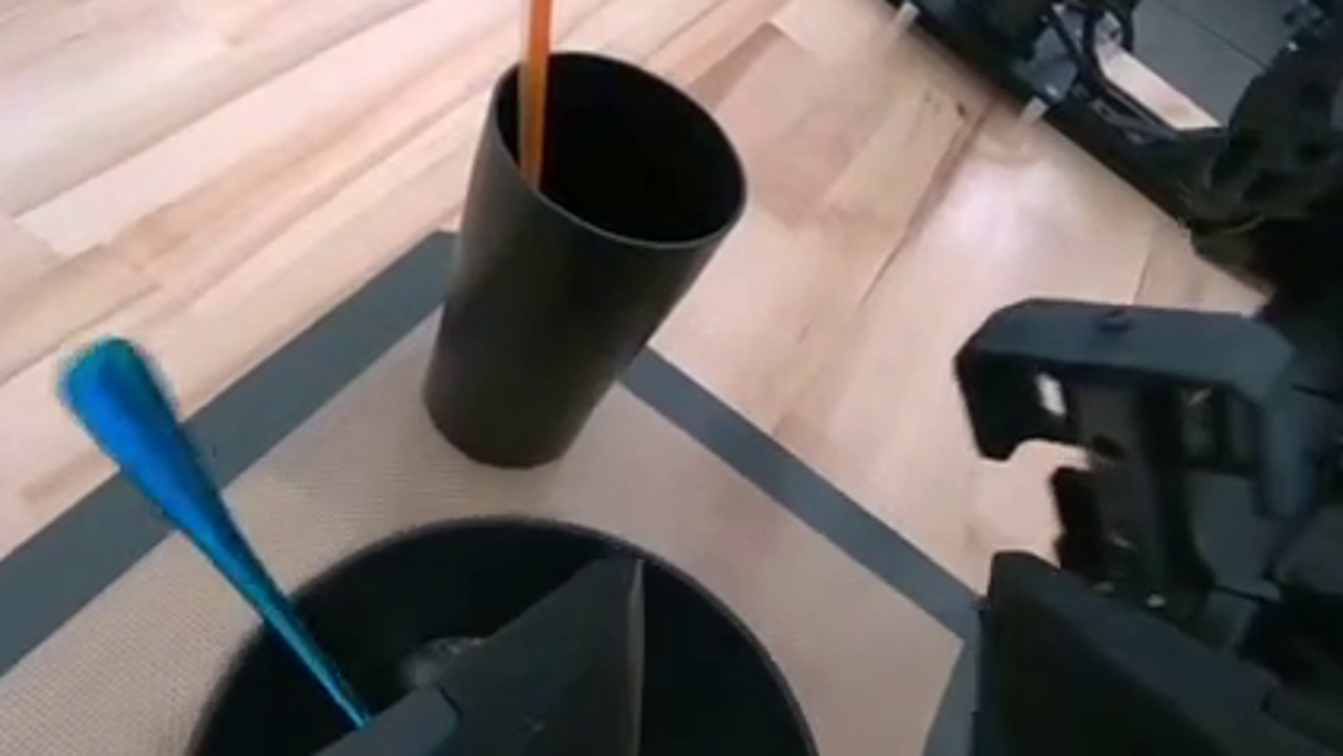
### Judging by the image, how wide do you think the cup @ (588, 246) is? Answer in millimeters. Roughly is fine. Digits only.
63

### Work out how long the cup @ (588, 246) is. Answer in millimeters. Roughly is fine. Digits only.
136

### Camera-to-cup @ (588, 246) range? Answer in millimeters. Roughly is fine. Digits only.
268

